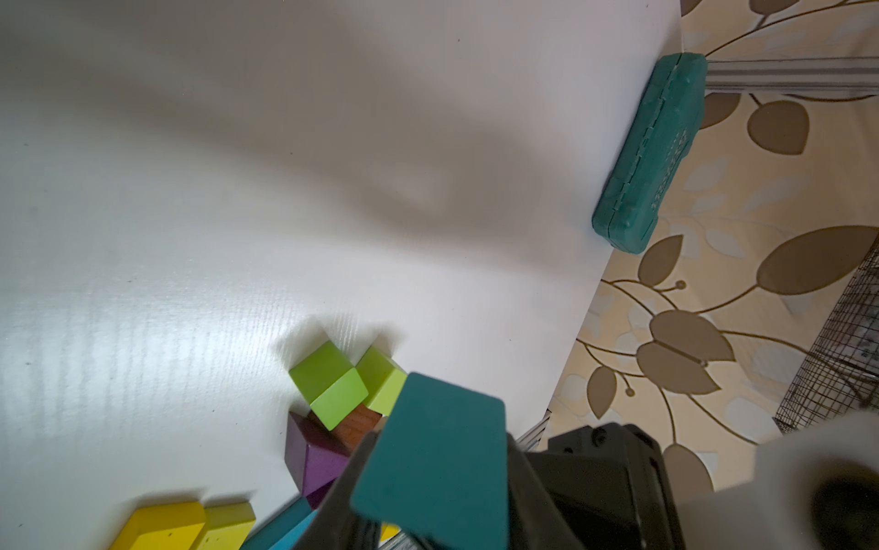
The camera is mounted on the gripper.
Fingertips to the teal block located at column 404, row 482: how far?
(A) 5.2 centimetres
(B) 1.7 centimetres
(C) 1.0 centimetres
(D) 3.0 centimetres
(D) 3.0 centimetres
